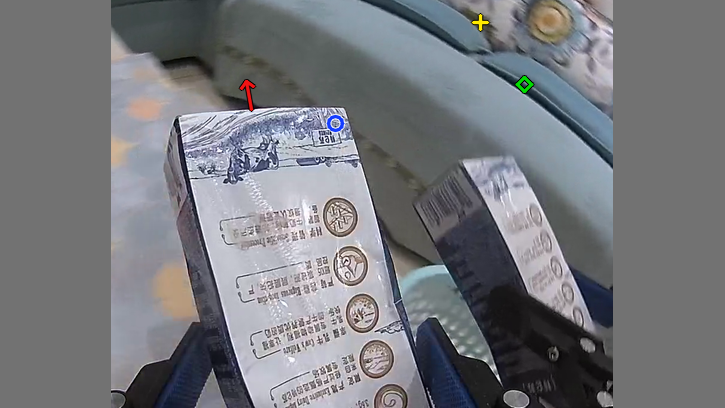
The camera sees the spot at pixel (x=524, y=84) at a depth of 957 mm.
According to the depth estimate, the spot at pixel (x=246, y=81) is 1105 mm from the camera.
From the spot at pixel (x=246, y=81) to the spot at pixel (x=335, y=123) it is 1121 mm.
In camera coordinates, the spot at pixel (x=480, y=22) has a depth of 1143 mm.
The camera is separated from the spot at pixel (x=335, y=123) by 109 mm.
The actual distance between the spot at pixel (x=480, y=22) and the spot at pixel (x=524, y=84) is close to 346 mm.
